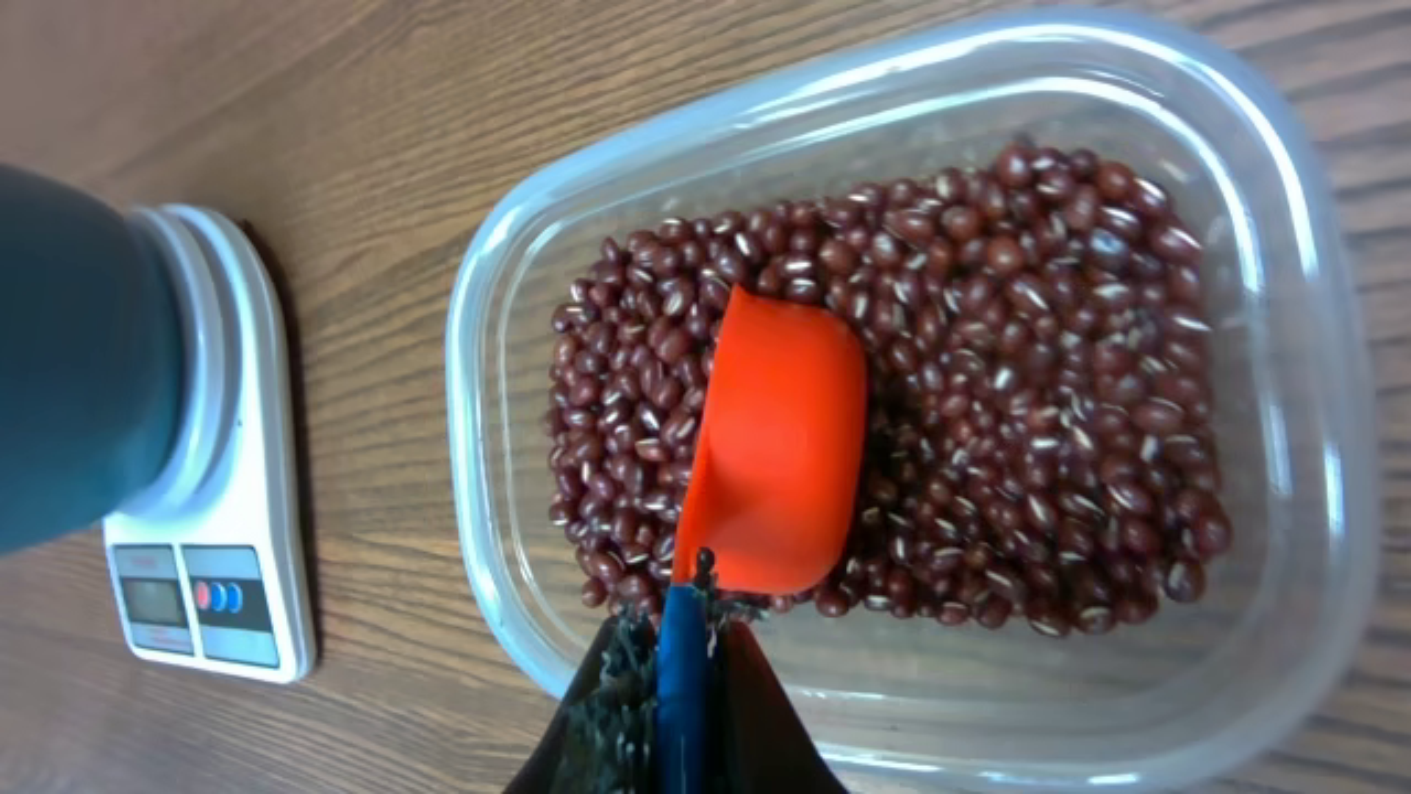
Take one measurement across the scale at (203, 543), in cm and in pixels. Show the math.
Physical span ≈ 21.4 cm
Edges: (172, 205), (217, 670)
Span in pixels = √((217 - 172)² + (670 - 205)²) = 467 px
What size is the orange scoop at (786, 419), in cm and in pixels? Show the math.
Physical span ≈ 5.6 cm
Edges: (750, 591), (810, 307)
Span in pixels = √((810 - 750)² + (591 - 307)²) = 290 px
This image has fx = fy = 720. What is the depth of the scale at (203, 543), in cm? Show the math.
Distance = focal length × physical span / span in pixels = 720 × 21.4 / 467 = 33.0 cm
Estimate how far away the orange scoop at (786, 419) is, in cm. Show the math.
Distance = focal length × physical span / span in pixels = 720 × 5.6 / 290 = 13.9 cm
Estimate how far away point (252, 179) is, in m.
0.341
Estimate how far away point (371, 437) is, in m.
0.295
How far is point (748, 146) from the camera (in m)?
0.130
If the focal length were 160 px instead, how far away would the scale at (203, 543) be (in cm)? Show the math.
Distance = focal length × physical span / span in pixels = 160 × 21.4 / 467 = 7.3 cm
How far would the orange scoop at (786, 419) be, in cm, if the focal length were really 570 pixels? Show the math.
Distance = focal length × physical span / span in pixels = 570 × 5.6 / 290 = 11.0 cm
